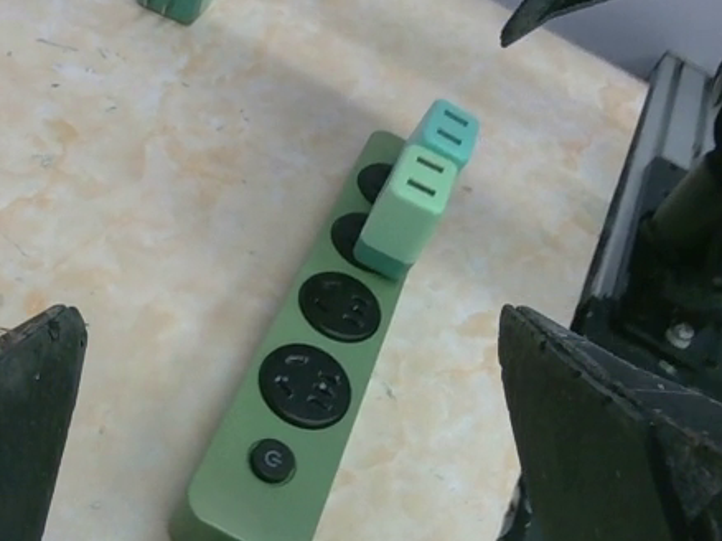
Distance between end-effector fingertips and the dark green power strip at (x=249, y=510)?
0.112 meters
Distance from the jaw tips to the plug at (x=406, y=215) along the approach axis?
0.114 meters
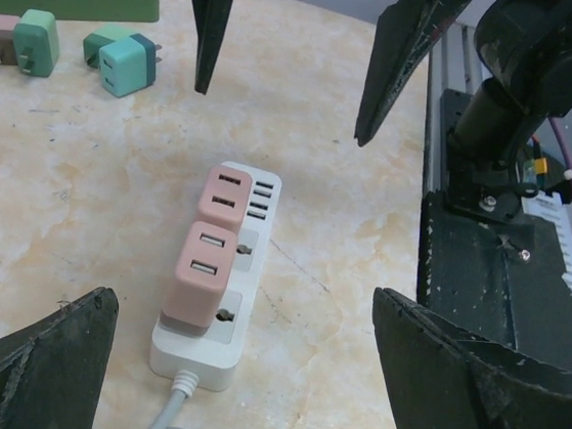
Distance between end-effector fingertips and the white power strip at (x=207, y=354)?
0.093 meters
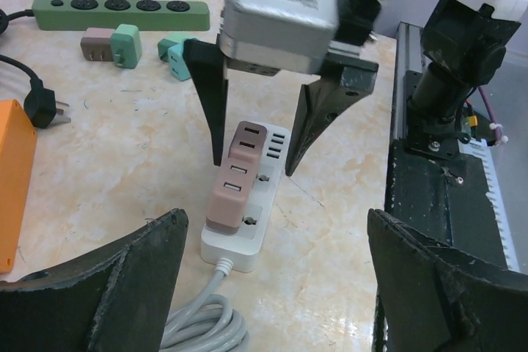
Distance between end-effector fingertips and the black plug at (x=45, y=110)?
0.300 meters
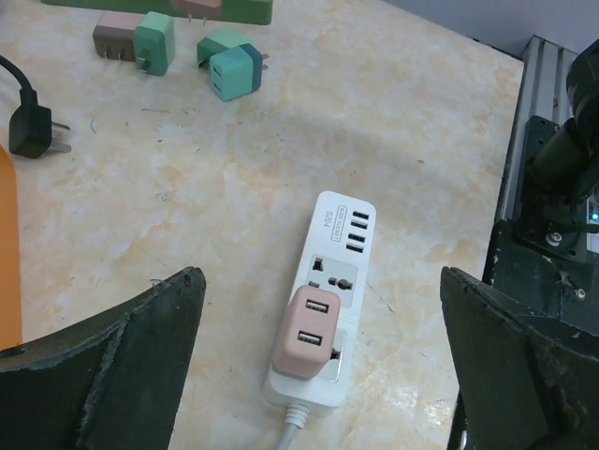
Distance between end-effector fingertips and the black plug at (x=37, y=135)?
0.272 meters
